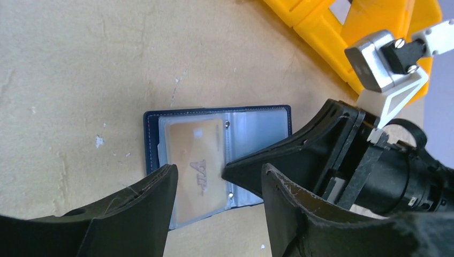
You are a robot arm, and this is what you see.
Input: Is the pale orange-tinted credit card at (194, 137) on the gripper's right or left side?
Output: Left
Input: Would the hand remain short of the yellow plastic tray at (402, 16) following a 10 cm forward move along its axis? Reply YES or NO.
Output: YES
Input: Sideways distance, fingertips to the yellow plastic tray?
Output: 21.5 cm right
Input: Along the direction of approach, how far does the pale orange-tinted credit card lie ahead of the tips?
Output: Roughly 5.2 cm
